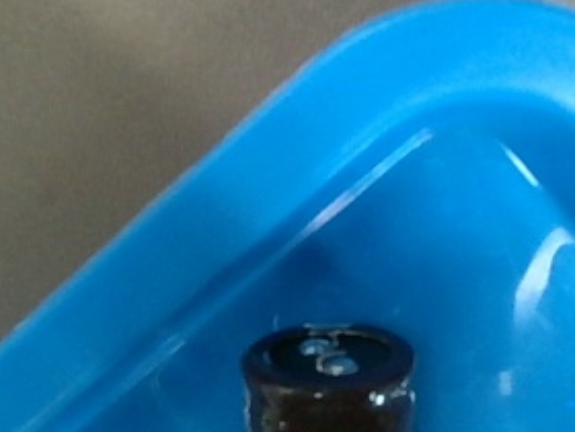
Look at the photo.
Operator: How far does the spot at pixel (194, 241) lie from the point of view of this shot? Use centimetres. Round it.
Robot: 12
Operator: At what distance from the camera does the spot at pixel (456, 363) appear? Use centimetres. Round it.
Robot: 15
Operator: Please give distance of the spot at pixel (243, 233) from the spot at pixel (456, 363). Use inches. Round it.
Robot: 2
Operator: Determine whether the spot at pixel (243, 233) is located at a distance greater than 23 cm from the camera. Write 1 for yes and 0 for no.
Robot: 0
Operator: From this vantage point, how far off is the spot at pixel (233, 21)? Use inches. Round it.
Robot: 6
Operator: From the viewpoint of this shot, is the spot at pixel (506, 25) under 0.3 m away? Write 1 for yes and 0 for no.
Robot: 1
